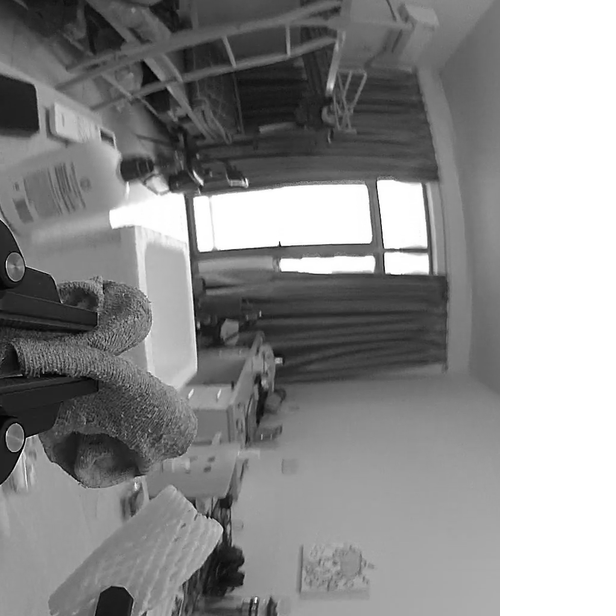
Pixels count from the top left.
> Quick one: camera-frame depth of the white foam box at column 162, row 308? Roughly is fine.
approx. 46 cm
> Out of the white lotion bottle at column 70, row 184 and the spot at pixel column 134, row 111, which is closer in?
the white lotion bottle at column 70, row 184
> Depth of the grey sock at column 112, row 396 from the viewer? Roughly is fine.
approx. 12 cm
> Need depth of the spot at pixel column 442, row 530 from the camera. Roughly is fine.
approx. 142 cm
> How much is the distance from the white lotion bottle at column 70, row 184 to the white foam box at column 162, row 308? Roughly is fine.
approx. 20 cm
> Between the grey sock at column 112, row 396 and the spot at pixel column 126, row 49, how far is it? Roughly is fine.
approx. 202 cm
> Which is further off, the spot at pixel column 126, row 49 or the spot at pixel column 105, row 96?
the spot at pixel column 105, row 96
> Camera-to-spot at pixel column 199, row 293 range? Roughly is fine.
approx. 344 cm
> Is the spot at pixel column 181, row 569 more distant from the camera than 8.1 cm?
yes
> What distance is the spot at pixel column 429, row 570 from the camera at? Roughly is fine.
approx. 117 cm
